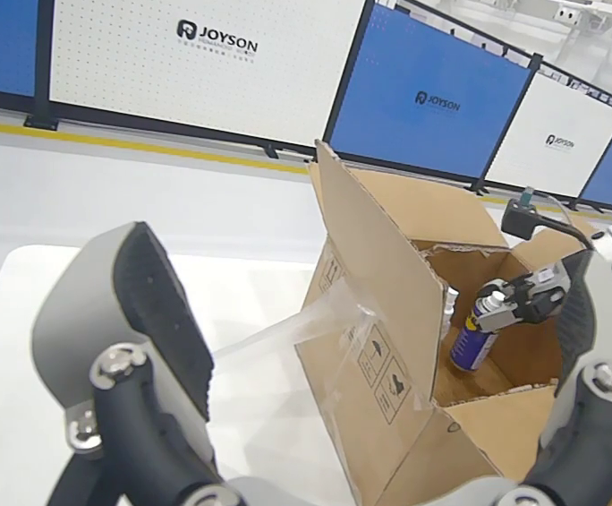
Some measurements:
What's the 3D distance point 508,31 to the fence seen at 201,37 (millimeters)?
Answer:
about 6044 millimeters
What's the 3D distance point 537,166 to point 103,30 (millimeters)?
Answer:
about 3258 millimeters
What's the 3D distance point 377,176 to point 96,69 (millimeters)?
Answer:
about 2108 millimeters
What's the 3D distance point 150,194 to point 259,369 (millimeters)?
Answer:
about 1669 millimeters
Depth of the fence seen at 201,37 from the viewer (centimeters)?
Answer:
about 222 centimeters
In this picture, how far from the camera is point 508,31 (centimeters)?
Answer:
about 628 centimeters
